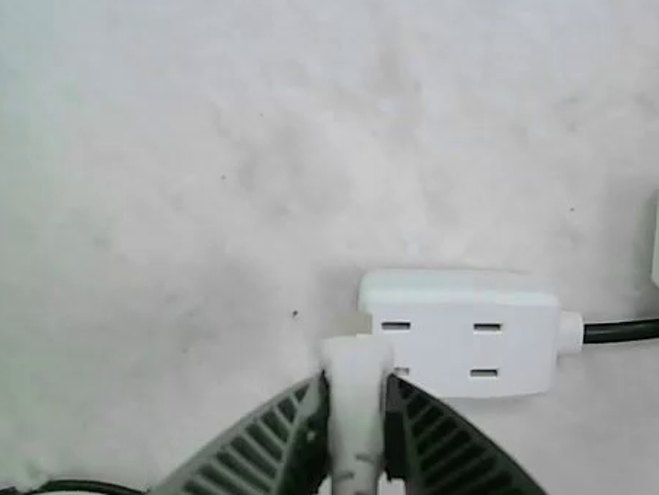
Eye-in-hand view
[request] Find the distance between the white outlet block seen at (460, 337) and the camera. In cm, please. A rough figure will do.
[reply] 16 centimetres
[request] Looking at this photo, what's the depth of the white two-prong plug seen at (352, 441)? In cm, please. A rough figure will do.
[reply] 12 centimetres
[request] Say whether the surface at (476, 28) is located less than 20 centimetres from the camera that shot this. Yes or no?
[reply] Yes
[request] Estimate depth: the surface at (281, 408). In cm, please. A rough figure will do.
[reply] 12 centimetres
